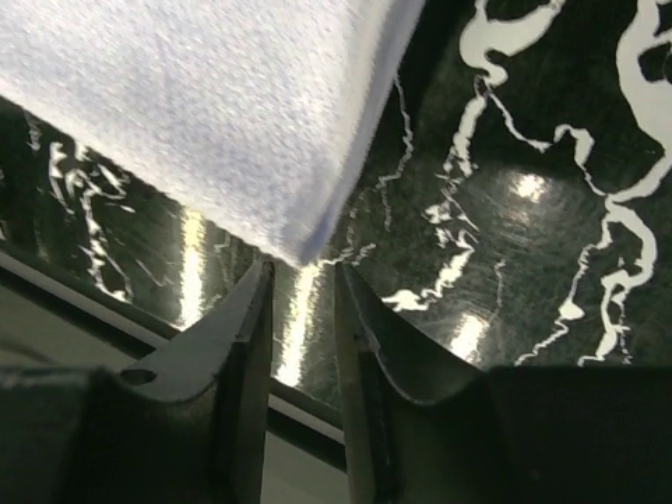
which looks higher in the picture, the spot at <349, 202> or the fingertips the spot at <349, 202>
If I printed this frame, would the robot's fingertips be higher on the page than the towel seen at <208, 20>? no
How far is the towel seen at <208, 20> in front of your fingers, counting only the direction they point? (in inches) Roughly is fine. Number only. 3
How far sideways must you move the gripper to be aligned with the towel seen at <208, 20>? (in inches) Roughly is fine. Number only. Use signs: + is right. -1
